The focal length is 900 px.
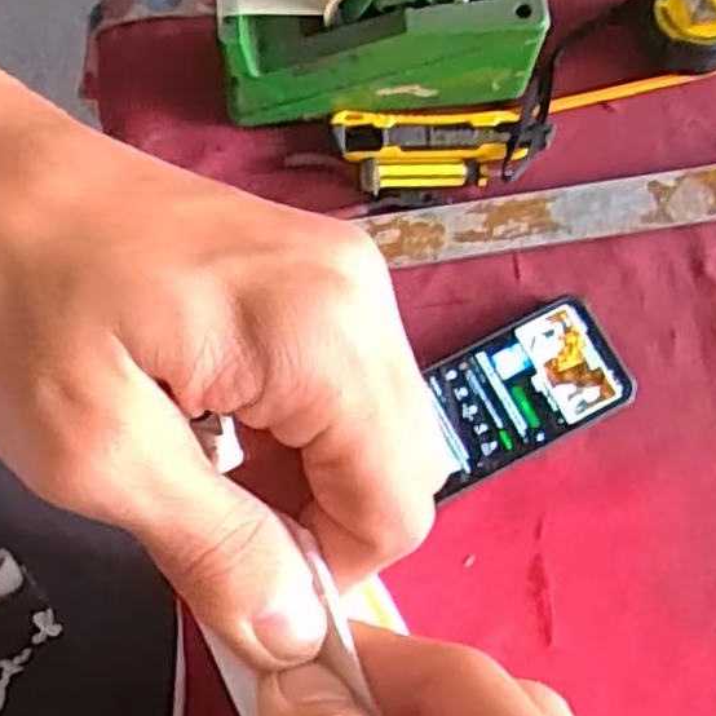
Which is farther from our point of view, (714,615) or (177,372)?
(714,615)

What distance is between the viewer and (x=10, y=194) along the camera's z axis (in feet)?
0.465

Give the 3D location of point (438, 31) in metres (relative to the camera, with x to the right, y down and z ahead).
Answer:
(0.049, -0.199, 0.544)

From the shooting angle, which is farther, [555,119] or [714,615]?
[555,119]

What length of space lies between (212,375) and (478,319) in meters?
0.474

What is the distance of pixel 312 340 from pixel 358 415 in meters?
0.016

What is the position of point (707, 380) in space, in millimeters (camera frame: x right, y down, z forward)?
(229, 15, 593)

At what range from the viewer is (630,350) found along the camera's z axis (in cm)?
59.2

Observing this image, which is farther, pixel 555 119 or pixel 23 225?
pixel 555 119

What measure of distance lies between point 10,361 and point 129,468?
25mm

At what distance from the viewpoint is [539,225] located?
0.596 metres

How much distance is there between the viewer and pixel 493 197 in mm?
604

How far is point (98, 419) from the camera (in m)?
0.133

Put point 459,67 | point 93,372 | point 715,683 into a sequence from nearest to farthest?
point 93,372 → point 715,683 → point 459,67

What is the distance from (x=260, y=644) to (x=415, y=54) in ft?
1.537

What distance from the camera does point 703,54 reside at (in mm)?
605

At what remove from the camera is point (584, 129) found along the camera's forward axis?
2.040ft

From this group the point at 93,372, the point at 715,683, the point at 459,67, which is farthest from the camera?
the point at 459,67

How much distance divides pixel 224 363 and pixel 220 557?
33 millimetres

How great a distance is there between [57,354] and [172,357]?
0.017 m

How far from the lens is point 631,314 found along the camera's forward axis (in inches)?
23.47

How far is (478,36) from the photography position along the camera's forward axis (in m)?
0.546

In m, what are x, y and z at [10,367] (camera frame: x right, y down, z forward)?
(-0.053, 0.001, 0.136)
